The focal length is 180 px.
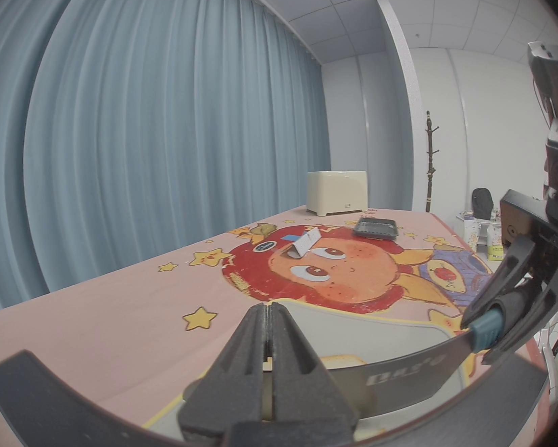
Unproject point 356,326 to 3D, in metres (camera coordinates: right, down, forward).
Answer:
(0.075, 0.098, 0.149)

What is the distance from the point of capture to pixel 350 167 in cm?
247.0

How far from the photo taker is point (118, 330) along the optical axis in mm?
125

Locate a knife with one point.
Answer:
(404, 378)

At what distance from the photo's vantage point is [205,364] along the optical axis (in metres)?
0.11

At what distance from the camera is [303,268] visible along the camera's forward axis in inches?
10.82

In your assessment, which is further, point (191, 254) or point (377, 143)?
point (377, 143)

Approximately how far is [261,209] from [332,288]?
1185mm

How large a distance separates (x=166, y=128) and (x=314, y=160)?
5.818 feet

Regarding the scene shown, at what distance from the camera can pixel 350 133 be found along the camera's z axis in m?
2.33

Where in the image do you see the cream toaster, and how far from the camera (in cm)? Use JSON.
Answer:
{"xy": [337, 192], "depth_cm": 61.7}

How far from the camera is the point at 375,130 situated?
2121mm

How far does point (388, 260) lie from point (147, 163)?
0.92 metres

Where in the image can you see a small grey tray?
(376, 228)

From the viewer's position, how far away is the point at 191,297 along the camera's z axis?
19.9 centimetres

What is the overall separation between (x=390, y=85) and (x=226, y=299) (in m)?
3.00

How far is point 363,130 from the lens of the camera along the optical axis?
2.21m

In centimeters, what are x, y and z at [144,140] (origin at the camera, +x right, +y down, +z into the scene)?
(-59.4, -37.2, 60.3)

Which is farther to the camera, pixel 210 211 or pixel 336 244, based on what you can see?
pixel 210 211

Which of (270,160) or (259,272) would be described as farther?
(270,160)
